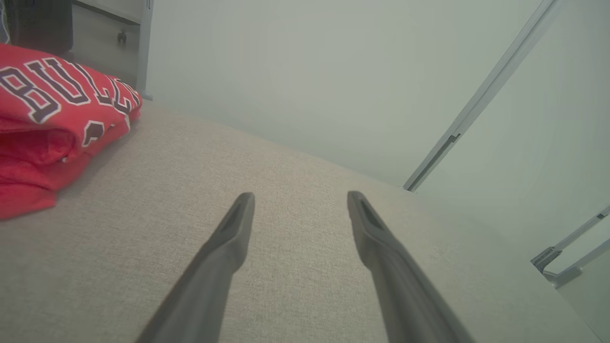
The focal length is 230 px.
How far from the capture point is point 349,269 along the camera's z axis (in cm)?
27.3

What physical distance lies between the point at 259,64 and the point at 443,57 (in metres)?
0.54

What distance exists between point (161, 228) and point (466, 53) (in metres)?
0.87

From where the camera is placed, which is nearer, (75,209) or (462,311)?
(75,209)

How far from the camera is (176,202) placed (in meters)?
0.25

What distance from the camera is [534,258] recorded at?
122.7 cm

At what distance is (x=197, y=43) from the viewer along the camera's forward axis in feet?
2.13

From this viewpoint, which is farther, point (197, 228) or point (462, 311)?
point (462, 311)

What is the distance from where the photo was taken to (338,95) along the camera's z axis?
73.5cm

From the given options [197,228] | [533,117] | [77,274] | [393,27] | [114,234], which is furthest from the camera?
[533,117]

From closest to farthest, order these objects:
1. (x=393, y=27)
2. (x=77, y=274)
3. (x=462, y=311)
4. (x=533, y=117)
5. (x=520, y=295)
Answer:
1. (x=77, y=274)
2. (x=462, y=311)
3. (x=520, y=295)
4. (x=393, y=27)
5. (x=533, y=117)

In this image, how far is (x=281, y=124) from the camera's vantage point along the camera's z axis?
2.582 ft

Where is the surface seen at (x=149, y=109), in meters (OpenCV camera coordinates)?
(-0.268, -0.127, 0.398)

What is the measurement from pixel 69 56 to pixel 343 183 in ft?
5.92

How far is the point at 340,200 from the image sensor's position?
1.263 feet

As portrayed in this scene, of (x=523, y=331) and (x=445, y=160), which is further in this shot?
(x=445, y=160)

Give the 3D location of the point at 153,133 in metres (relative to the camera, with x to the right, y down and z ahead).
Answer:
(-0.222, -0.073, 0.339)

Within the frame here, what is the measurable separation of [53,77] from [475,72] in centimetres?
93.8

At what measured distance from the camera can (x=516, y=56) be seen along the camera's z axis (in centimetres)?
67.3

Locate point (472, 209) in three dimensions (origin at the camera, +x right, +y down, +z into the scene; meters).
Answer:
(0.740, 0.115, 1.016)

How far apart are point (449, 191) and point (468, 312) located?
2.555 feet

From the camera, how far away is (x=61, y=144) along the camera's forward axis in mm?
185

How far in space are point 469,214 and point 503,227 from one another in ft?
0.74
